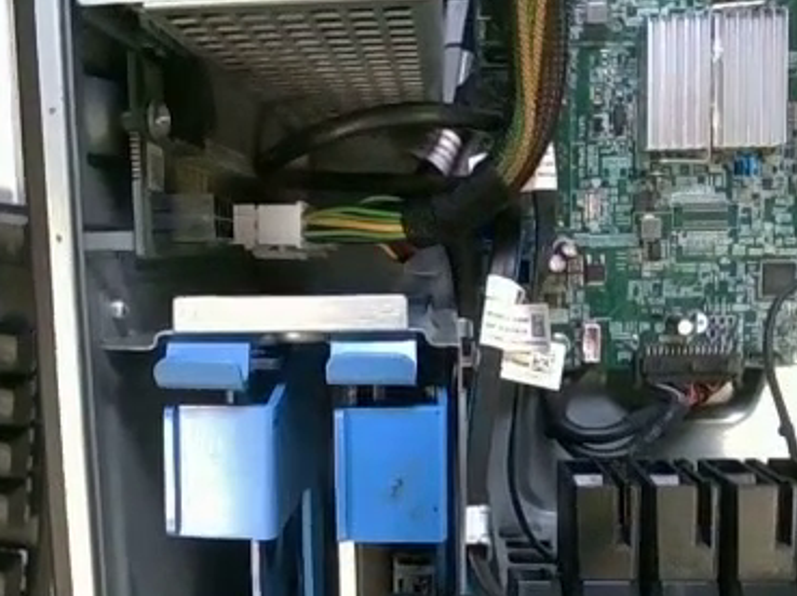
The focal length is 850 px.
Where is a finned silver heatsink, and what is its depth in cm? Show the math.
Pixel: (716, 63)
Edges: (646, 78), (787, 78)
Span in the image = 787 - 646 = 141 px
True span: about 4.4 cm
Distance = focal length * true span / span in the image = 850 * 4.4 / 141 = 26.5 cm
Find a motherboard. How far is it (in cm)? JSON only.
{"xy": [774, 124], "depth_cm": 27.0}
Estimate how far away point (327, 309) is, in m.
0.16
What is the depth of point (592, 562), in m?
0.23
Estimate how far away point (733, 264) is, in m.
0.28
